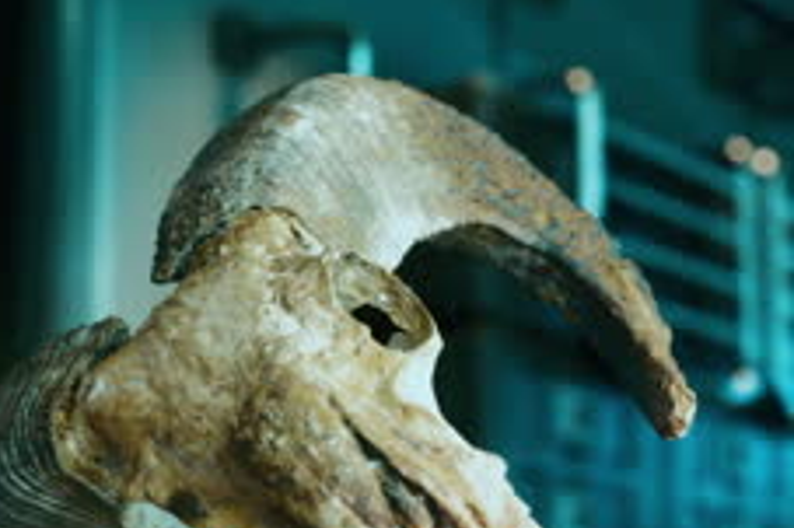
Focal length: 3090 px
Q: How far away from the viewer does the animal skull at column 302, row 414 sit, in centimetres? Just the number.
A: 122.3
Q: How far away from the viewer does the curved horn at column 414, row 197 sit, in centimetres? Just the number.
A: 140.5
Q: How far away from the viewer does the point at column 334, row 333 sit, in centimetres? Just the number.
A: 125.1
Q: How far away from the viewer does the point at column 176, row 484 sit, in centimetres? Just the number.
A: 125.9
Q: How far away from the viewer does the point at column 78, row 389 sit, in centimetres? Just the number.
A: 126.8
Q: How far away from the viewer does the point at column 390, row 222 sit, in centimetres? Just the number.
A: 138.2
